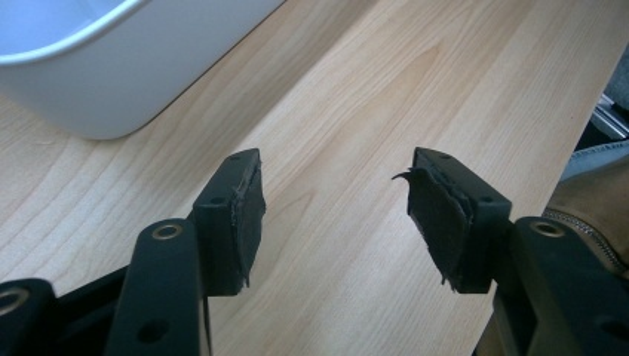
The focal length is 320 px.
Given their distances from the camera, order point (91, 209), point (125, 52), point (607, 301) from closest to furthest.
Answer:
point (607, 301) < point (125, 52) < point (91, 209)

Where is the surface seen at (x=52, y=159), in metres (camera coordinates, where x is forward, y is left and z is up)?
(0.166, 0.136, 0.010)

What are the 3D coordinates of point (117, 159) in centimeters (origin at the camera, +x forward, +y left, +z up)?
(17.1, 10.5, 1.0)

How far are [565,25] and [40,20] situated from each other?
368 millimetres

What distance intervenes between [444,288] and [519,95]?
0.151 meters

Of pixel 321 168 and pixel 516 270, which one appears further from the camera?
pixel 321 168

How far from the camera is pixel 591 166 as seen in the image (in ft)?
0.957

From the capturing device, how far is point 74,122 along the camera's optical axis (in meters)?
0.139

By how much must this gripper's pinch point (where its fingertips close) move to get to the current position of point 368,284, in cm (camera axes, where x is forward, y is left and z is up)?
(6.4, -2.0, -5.1)

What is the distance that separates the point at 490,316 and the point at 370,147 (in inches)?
4.74

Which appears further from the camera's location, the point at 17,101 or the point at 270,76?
the point at 270,76

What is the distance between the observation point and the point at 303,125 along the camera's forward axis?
0.195m

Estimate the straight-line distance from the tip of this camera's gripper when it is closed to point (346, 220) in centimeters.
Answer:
7.3

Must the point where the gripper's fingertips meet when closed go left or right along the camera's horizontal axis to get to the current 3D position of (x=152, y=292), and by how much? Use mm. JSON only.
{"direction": "left", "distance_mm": 37}

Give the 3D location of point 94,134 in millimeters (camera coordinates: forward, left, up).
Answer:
(155, 107, 21)

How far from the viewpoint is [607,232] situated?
0.723 ft

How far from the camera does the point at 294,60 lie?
20.6 centimetres

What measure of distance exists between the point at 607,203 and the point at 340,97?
20.8 centimetres

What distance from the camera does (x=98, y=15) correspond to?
7.37 inches

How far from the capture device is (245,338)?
160 millimetres

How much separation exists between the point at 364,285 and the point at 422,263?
0.037 metres

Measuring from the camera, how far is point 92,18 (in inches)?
7.35

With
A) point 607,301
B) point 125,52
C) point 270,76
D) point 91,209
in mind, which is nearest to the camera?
point 607,301

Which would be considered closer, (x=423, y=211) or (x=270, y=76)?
(x=423, y=211)

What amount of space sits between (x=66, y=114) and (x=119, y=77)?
0.028 metres

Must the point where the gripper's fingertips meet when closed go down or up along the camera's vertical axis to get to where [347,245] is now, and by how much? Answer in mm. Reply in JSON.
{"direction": "down", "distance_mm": 30}

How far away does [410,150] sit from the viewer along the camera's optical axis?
0.667 ft
